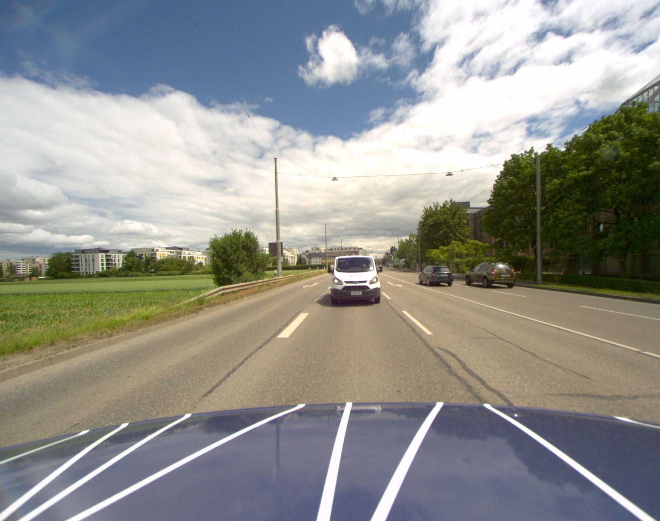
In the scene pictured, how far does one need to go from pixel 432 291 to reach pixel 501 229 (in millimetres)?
14871

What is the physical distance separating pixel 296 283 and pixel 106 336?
17.1 m

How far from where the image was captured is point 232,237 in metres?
14.6

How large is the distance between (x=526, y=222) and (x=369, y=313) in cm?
2085

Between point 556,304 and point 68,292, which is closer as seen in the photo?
point 556,304

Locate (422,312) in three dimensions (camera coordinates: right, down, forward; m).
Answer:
(3.19, 1.79, 8.90)

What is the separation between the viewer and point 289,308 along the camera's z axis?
1075cm

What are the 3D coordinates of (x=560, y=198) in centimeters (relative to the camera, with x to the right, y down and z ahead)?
(1643, -439, 1801)

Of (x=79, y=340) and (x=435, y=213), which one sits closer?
(x=79, y=340)

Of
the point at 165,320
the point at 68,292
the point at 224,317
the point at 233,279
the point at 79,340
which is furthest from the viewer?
the point at 68,292

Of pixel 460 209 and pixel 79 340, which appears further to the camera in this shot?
pixel 460 209

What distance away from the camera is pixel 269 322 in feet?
26.7

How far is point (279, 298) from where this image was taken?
46.7 feet

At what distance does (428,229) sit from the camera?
56.4 metres

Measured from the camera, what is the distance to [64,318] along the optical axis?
54.6 ft

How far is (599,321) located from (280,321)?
9.03 meters

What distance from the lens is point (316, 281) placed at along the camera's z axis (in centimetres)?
2665

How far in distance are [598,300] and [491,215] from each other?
57.4ft

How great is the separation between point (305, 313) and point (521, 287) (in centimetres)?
1359

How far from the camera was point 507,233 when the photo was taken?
76.7 feet

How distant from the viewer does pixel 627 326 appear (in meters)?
6.20

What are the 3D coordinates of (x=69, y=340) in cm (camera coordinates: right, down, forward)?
(-528, 164, 586)

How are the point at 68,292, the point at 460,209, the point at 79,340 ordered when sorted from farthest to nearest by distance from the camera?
the point at 460,209
the point at 68,292
the point at 79,340
